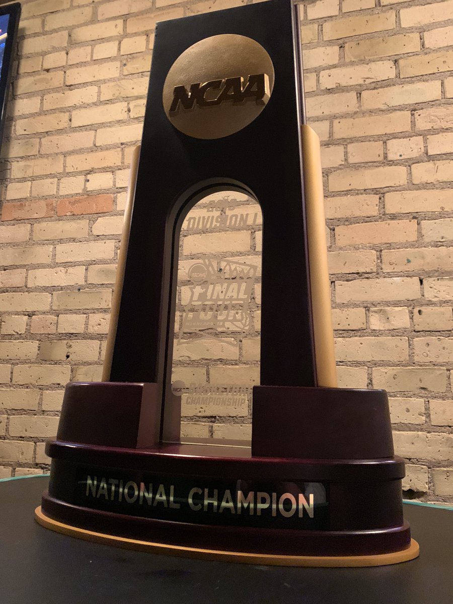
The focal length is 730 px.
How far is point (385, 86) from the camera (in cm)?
152.7
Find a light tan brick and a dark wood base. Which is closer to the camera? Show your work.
Light tan brick: at (377, 290), depth ≈ 143.3 cm
Dark wood base: at (229, 483), depth ≈ 74.9 cm
Compare the depths: 74.9 < 143.3
Answer: dark wood base
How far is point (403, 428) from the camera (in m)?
1.366
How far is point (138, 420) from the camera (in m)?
0.807
